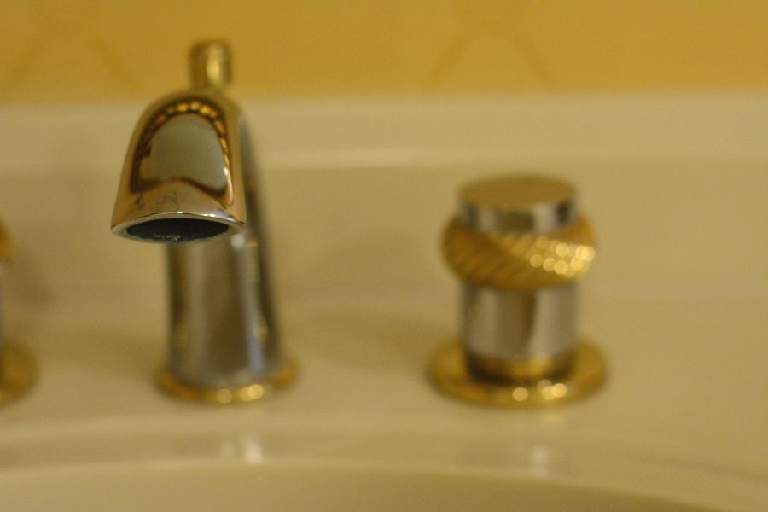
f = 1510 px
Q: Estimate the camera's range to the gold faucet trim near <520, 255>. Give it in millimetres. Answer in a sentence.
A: The camera sees the gold faucet trim near <520, 255> at a depth of 463 millimetres.
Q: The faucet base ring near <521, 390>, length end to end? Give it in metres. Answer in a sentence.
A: At its longest, the faucet base ring near <521, 390> measures roughly 0.055 metres.
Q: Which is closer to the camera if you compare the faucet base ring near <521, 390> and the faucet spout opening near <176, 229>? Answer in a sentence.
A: Between the faucet base ring near <521, 390> and the faucet spout opening near <176, 229>, the one that comes first in depth is the faucet spout opening.
